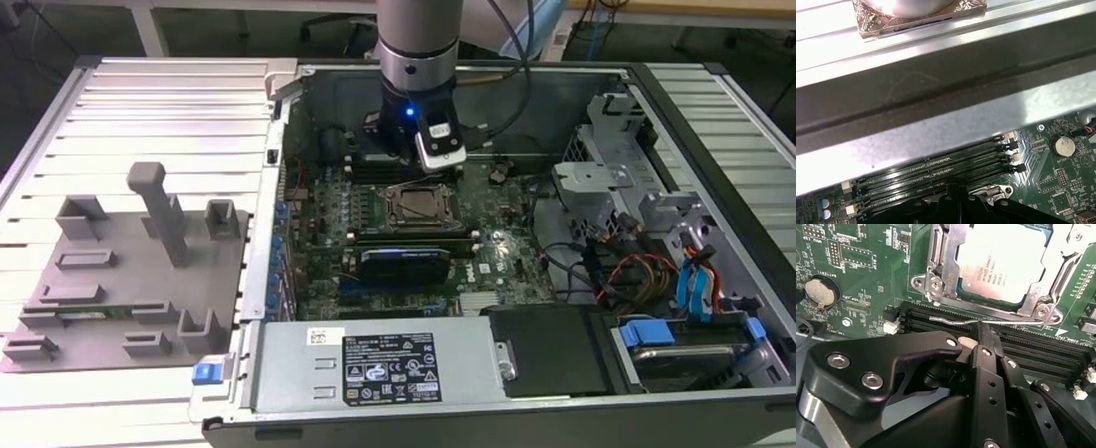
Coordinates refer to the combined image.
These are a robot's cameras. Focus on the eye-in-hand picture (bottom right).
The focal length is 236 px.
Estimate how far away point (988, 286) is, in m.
0.143
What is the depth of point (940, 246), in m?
0.134
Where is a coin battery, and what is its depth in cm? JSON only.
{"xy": [821, 291], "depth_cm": 16.2}
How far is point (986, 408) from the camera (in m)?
0.078
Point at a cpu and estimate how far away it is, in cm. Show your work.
Location: (1007, 257)
Edges: (958, 250), (1043, 270)
Span in pixels = sqrt((1043 - 958)^2 + (270 - 250)^2) = 87 px
Real span: about 5.0 cm
Depth = focal length * real span / span in pixels = 236 * 5.0 / 87 = 13.6 cm
